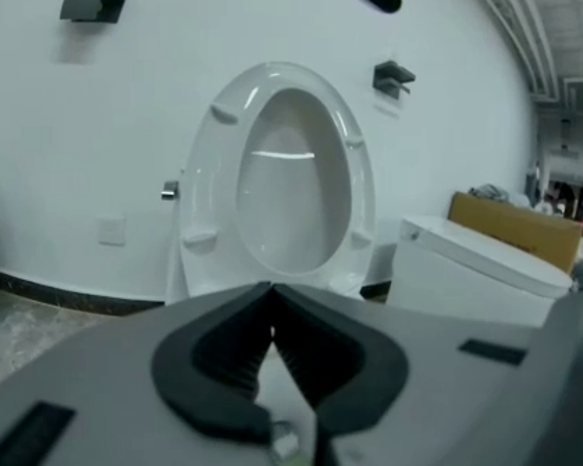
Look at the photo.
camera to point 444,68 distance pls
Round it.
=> 86 cm.
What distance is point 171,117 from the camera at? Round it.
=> 49 cm.
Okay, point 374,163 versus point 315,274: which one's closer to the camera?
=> Point 315,274.
